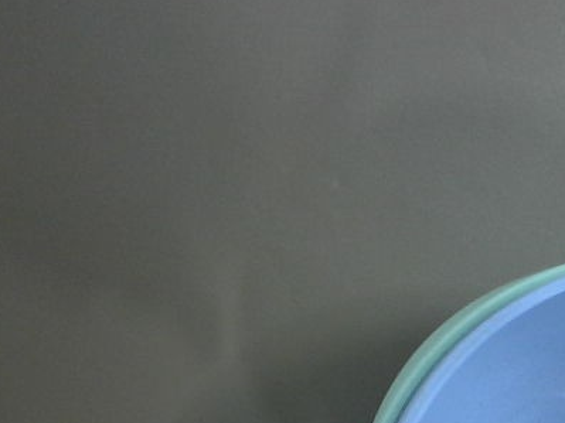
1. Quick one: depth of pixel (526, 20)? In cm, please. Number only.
22.8
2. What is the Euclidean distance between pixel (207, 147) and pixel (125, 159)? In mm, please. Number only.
27
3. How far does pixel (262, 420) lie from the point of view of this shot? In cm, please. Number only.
22.5
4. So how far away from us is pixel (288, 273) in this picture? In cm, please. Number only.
22.6
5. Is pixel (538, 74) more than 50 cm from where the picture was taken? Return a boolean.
False
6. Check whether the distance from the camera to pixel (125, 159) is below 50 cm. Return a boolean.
True
